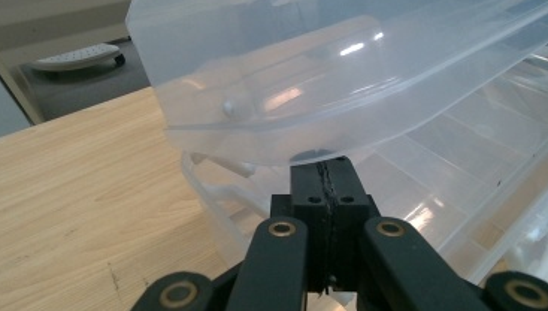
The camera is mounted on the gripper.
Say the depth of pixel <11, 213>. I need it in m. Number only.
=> 0.326
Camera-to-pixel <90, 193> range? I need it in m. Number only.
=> 0.341
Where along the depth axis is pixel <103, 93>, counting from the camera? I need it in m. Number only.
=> 1.579
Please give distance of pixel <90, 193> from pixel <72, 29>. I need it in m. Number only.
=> 1.130
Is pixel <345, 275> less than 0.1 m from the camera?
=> Yes
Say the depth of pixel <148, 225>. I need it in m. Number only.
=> 0.309
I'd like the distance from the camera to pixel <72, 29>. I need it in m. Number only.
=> 1.198
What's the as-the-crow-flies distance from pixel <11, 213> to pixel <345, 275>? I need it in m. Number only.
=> 0.371
